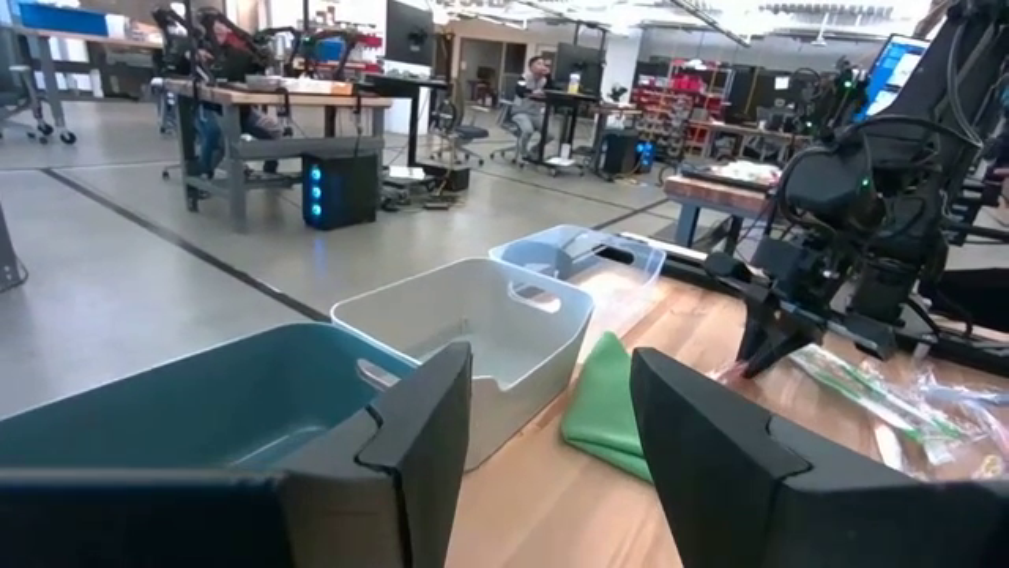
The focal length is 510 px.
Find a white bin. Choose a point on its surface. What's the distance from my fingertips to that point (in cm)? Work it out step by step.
Where the fingertips would meet: at (555, 377), depth ≈ 11.0 cm
White bin: at (453, 305), depth ≈ 49.4 cm
Forward = object depth - fingertip depth = 49.4 - 11.0 = 38.4 cm
Right of the fingertips ≈ -6.3 cm
Down from the fingertips ≈ -0.3 cm
Straight-line distance = sqrt(forward^2 + right^2 + down^2) = sqrt(38.4^2 + (-6.3)^2 + (-0.3)^2) = 38.9 cm
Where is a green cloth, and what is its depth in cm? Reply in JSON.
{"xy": [596, 426], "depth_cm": 38.6}
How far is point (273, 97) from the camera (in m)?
3.149
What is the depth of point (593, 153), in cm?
611.8
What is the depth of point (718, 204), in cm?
171.6
